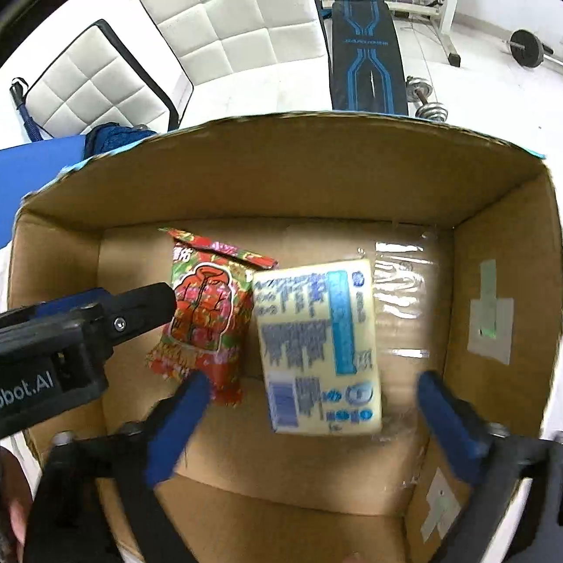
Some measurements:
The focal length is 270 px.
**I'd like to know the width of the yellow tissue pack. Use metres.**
approx. 0.057 metres

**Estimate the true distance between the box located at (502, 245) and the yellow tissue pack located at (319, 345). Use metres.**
approx. 0.099 metres

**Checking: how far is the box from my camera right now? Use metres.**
approx. 0.100 metres

